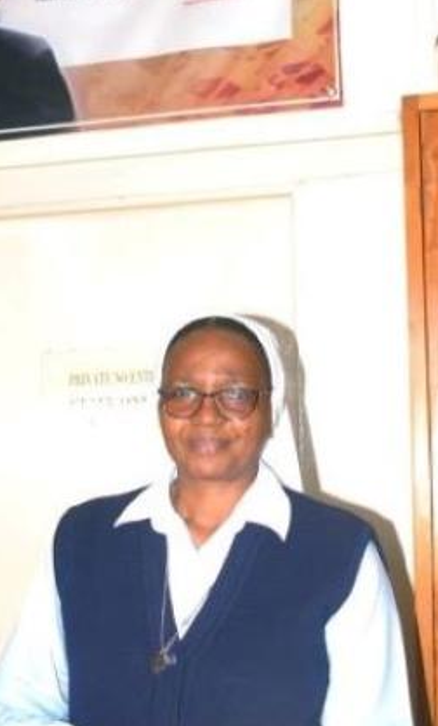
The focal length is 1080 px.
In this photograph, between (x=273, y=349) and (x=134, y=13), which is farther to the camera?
(x=134, y=13)

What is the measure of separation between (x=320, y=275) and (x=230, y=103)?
463mm

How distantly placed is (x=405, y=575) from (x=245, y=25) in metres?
1.29

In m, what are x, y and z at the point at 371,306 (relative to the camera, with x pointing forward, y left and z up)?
(2.33, -0.33, 0.12)

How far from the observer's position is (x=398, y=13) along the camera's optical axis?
238 cm

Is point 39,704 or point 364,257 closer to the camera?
point 39,704

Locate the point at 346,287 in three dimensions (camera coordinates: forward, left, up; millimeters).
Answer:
(2351, -278, 165)

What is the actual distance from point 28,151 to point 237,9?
603 millimetres

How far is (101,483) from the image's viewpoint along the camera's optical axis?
98.8 inches

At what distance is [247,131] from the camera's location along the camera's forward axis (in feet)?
8.02

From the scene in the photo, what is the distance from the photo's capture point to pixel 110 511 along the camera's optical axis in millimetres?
1933

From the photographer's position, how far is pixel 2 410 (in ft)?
8.54

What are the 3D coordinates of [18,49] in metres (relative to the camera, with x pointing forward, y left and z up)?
(2.62, 0.50, 0.78)

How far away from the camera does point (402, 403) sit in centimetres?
231

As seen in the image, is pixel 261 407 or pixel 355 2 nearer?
pixel 261 407

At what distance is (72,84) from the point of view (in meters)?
2.58

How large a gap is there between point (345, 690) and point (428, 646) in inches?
14.6

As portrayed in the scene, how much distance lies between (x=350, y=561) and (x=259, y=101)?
45.2 inches

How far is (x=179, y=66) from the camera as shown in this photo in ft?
8.23

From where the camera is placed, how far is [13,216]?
8.54ft

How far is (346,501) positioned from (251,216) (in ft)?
2.22
